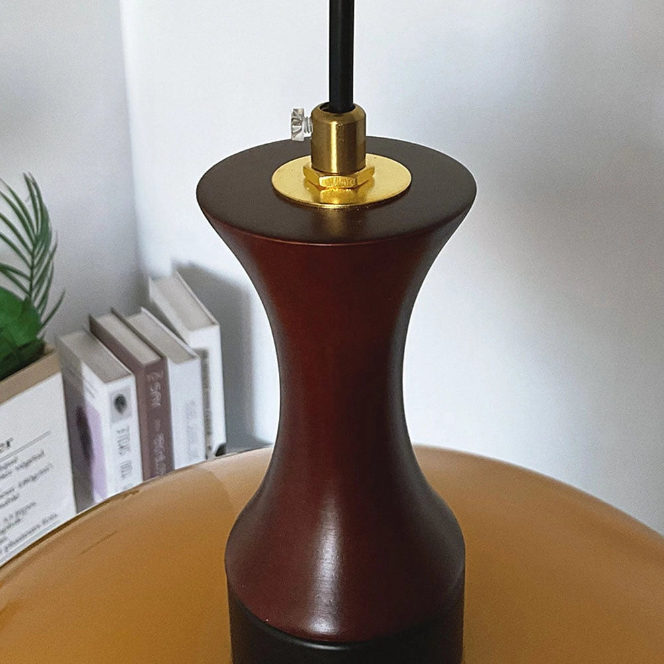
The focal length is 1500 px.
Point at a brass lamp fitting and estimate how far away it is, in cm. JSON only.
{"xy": [340, 165], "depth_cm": 37.5}
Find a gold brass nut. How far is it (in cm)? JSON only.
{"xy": [337, 178], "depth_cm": 37.5}
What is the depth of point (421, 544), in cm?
39.4
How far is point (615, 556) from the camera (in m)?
0.45
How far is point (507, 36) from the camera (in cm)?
52.8
